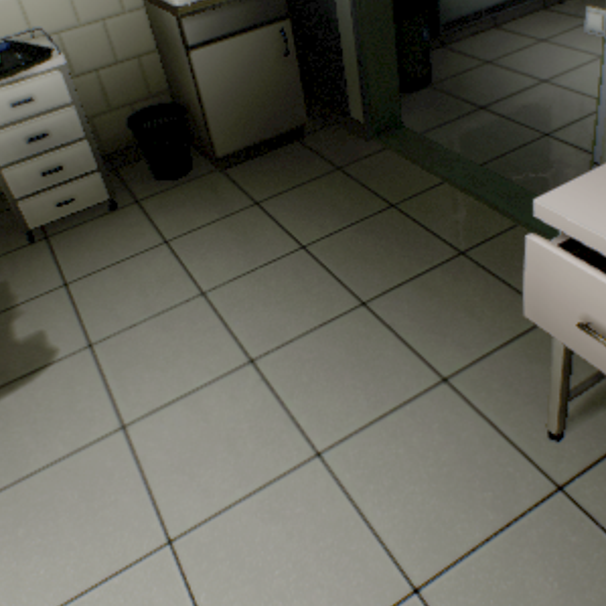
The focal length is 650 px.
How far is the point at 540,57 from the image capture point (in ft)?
13.6

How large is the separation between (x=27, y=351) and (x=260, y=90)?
5.84ft

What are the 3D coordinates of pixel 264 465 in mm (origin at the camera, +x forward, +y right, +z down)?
(2112, -121, 494)

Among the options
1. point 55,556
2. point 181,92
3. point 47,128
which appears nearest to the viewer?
point 55,556

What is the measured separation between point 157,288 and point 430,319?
3.99 feet

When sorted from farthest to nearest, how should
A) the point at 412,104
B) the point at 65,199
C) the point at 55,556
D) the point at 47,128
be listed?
the point at 412,104, the point at 65,199, the point at 47,128, the point at 55,556

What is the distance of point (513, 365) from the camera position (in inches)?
88.2

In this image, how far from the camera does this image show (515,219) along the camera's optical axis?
2.82 metres

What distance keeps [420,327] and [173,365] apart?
0.95m

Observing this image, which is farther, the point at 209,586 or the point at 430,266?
the point at 430,266

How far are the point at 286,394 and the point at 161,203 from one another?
5.26ft

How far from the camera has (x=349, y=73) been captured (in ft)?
11.4

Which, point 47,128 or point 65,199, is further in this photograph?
point 65,199

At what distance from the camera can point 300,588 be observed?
5.93 feet

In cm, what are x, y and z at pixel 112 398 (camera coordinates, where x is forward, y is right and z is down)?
(244, -70, 33)

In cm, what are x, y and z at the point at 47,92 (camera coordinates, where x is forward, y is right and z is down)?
(297, -121, -100)

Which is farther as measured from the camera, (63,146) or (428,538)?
(63,146)

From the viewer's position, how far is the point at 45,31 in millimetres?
3293

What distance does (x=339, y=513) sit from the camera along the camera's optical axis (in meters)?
1.95

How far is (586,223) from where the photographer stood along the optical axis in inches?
54.3

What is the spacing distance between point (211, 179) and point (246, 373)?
60.5 inches

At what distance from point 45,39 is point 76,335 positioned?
5.25 ft

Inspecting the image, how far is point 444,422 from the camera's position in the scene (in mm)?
2117
